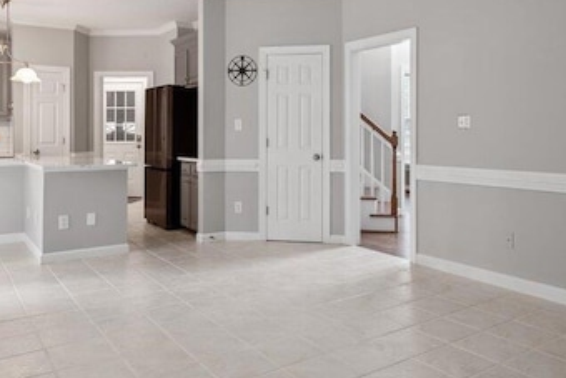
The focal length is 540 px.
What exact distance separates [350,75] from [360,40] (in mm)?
377

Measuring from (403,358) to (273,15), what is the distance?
397 centimetres

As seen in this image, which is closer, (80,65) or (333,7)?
(333,7)

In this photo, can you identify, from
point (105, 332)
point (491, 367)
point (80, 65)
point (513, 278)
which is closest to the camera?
point (491, 367)

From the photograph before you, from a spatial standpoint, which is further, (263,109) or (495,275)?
(263,109)

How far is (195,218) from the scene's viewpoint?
629 cm

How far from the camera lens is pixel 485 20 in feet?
13.5

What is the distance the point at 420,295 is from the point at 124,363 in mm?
2096

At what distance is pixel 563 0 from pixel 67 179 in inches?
170

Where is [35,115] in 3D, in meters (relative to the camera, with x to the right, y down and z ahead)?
(-3.40, -1.03, 7.61)

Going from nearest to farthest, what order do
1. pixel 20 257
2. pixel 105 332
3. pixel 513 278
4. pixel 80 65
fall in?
pixel 105 332
pixel 513 278
pixel 20 257
pixel 80 65

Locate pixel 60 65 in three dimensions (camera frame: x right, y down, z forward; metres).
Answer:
(-3.11, -1.75, 7.65)

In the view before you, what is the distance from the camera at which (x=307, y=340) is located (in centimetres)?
318

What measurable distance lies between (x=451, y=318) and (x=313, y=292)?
1.03 meters

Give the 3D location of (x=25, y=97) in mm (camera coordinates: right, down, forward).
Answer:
(-3516, -1276, 7539)

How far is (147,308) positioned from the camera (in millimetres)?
3760

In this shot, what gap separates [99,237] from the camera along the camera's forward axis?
17.3 ft

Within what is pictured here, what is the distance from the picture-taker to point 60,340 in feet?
10.6

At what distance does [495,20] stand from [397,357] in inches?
104

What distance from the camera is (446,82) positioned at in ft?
14.7

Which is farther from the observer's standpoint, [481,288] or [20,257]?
[20,257]

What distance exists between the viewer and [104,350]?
309 cm

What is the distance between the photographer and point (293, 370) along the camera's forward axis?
281 cm
